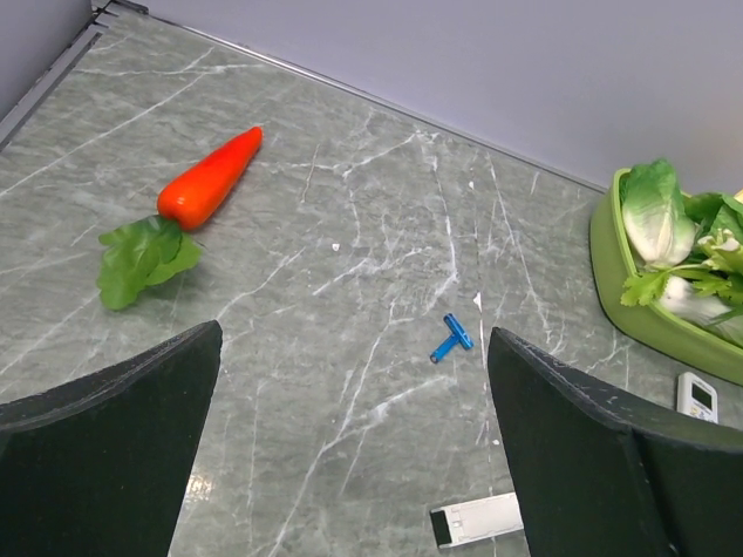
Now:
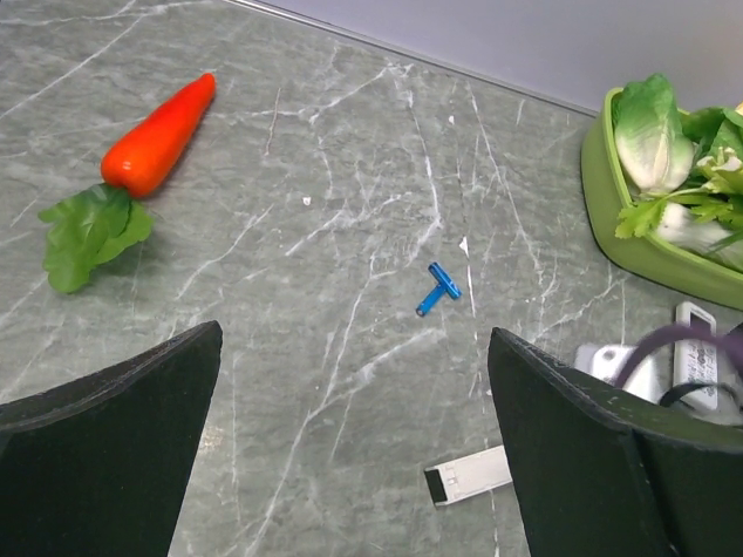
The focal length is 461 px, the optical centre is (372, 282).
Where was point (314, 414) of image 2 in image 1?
[329, 446]
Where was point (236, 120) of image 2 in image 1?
[277, 169]
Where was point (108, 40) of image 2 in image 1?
[172, 92]
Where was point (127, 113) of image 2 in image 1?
[182, 155]
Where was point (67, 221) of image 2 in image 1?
[122, 245]
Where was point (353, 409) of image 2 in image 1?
[366, 445]
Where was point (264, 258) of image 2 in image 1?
[293, 295]
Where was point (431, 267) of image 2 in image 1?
[446, 318]
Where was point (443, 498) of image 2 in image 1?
[448, 541]
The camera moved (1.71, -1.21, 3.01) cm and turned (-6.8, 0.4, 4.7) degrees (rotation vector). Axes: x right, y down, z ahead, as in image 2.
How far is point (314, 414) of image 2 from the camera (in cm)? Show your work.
Match in image 1: (329, 446)
Lens distortion: small
Corrected for the turn = (329, 446) rotated by (6.8, -0.4, -4.7) degrees = (338, 390)
Disparity in x = 338 - 314 = 24 px
Pixels from centre = 338 - 372 = -34 px
Depth = (focal length * move right - pixels from centre * move ahead) / disparity = (461 * 1.71 - (-34) * 3.01) / 24 = (788.31 - (-102.34)) / 24 = 890.65 / 24 = 37.1 cm
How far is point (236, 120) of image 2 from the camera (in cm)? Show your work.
Match in image 1: (277, 169)
Lens distortion: small
Corrected for the turn = (277, 169) rotated by (6.8, -0.4, -4.7) degrees = (259, 118)
Disparity in x = 259 - 236 = 23 px
Pixels from centre = 259 - 372 = -113 px
Depth = (focal length * move right - pixels from centre * move ahead) / disparity = (461 * 1.71 - (-113) * 3.01) / 23 = (788.31 - (-340.13)) / 23 = 1128.44 / 23 = 49.1 cm
